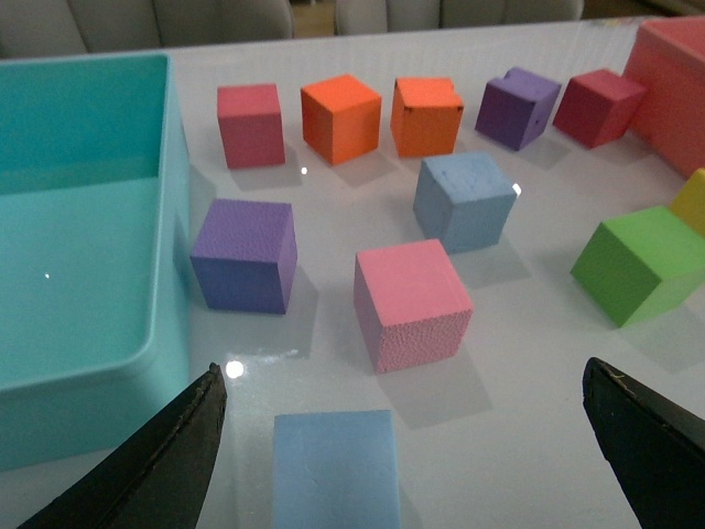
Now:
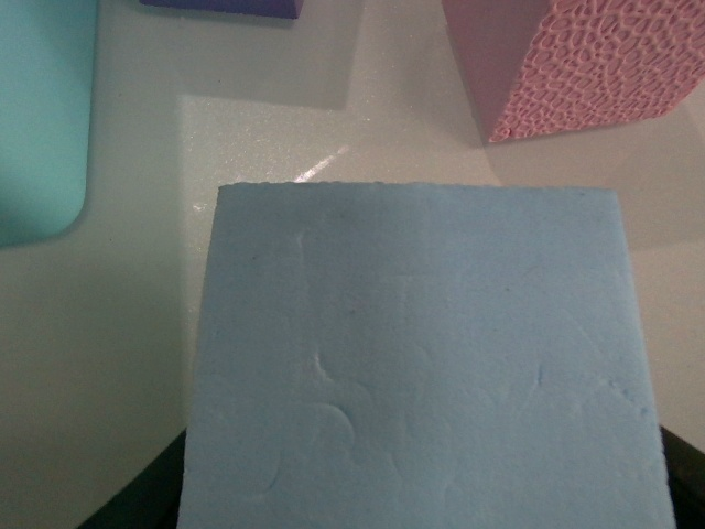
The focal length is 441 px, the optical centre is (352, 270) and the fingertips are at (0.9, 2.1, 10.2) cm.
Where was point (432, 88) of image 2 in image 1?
[350, 345]
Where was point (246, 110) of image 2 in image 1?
[261, 360]
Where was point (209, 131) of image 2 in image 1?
[243, 372]
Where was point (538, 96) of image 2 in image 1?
[391, 357]
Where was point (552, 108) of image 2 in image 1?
[399, 360]
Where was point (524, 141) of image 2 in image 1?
[393, 371]
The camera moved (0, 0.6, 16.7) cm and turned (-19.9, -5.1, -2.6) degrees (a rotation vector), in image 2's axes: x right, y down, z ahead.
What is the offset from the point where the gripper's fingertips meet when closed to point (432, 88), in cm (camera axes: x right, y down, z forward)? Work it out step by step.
Same point in image 1: (350, 345)
Lens distortion: small
Without the rotation = (350, 345) rotated by (19.9, 5.1, 2.6) degrees = (390, 191)
Shift in y = 191 - 88 = 103 px
Pixels from centre = 191 - 270 = -79 px
Depth = (focal length · move down - pixels from centre · move ahead) / shift = (441 · 0.6 - (-79) · 16.7) / 103 = (264.6 - (-1319.3)) / 103 = 1583.9 / 103 = 15.4 cm
Right of the camera = (x - centre x) · depth / focal length = (432 - 352) · 15.4 / 441 = 2.8 cm
Down from the camera = (y - centre y) · depth / focal length = (88 - 270) · 15.4 / 441 = -6.4 cm
From the fingertips = (right, down, depth) - fingertips = (2.8, -6.4, 15.4) - (0.9, 2.1, 10.2) = (1.9, -8.5, 5.2) cm
Between the fingers? no
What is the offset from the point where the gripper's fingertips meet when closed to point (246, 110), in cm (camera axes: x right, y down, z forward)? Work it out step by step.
Same point in image 1: (261, 360)
Lens distortion: small
Without the rotation = (261, 360) rotated by (19.9, 5.1, 2.6) degrees = (302, 202)
Shift in y = 202 - 110 = 92 px
Pixels from centre = 202 - 270 = -68 px
Depth = (focal length · move down - pixels from centre · move ahead) / shift = (441 · 0.6 - (-68) · 16.7) / 92 = (264.6 - (-1135.6)) / 92 = 1400.2 / 92 = 15.2 cm
Right of the camera = (x - centre x) · depth / focal length = (246 - 352) · 15.2 / 441 = -3.7 cm
Down from the camera = (y - centre y) · depth / focal length = (110 - 270) · 15.2 / 441 = -5.5 cm
From the fingertips = (right, down, depth) - fingertips = (-3.7, -5.5, 15.2) - (0.9, 2.1, 10.2) = (-4.6, -7.6, 5.0) cm
Between the fingers? no
